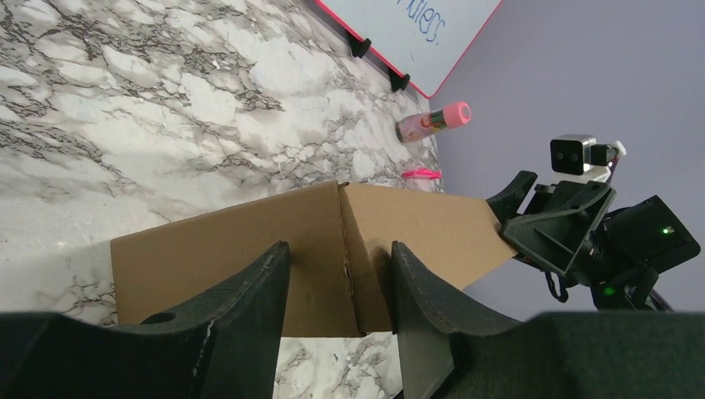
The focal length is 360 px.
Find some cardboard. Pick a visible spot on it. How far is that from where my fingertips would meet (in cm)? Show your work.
Where the fingertips would meet: pixel (338, 249), depth: about 14.9 cm
Cardboard: pixel (338, 222), depth: about 14.1 cm
Forward = object depth - fingertip depth = 14.1 - 14.9 = -0.8 cm
Right of the fingertips: about 0.1 cm
Down from the fingertips: about -1.1 cm
Distance = sqrt(forward^2 + right^2 + down^2) = sqrt((-0.8)^2 + 0.1^2 + (-1.1)^2) = 1.4 cm
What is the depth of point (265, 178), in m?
0.363
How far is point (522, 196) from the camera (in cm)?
40.8
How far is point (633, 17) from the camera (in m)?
0.714
